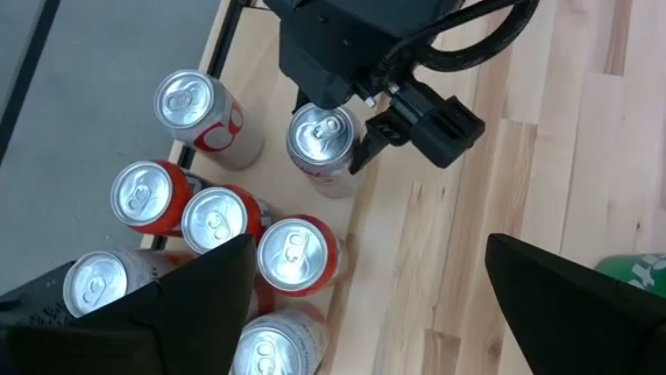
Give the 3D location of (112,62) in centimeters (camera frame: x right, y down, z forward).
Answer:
(-89.6, -50.8, 152.5)

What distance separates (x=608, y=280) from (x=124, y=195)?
1.092ft

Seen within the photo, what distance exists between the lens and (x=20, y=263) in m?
1.412

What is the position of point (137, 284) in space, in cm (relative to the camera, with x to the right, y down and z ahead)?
(-16.0, 8.0, 31.0)

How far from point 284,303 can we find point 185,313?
0.350 m

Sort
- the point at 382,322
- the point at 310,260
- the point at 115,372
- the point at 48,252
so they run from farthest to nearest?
the point at 48,252
the point at 382,322
the point at 310,260
the point at 115,372

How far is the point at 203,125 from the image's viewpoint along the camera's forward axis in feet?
1.085

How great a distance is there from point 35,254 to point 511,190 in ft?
5.451

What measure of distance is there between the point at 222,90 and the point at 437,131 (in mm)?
203

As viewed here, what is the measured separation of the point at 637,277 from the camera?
0.332m

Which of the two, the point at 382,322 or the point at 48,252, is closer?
the point at 382,322

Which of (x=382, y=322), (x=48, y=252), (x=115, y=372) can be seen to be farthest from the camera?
(x=48, y=252)

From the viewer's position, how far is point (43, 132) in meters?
1.508

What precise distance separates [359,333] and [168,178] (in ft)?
0.874

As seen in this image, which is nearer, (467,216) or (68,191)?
(467,216)

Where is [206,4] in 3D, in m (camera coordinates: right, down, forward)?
(-0.511, -0.742, 1.517)

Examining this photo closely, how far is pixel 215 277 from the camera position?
79mm

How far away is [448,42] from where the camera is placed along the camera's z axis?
1.582 feet

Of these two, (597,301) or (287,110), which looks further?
(287,110)

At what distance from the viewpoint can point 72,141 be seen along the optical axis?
1482mm

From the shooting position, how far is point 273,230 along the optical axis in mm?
296

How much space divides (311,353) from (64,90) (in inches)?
67.87

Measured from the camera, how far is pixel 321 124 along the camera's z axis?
312mm
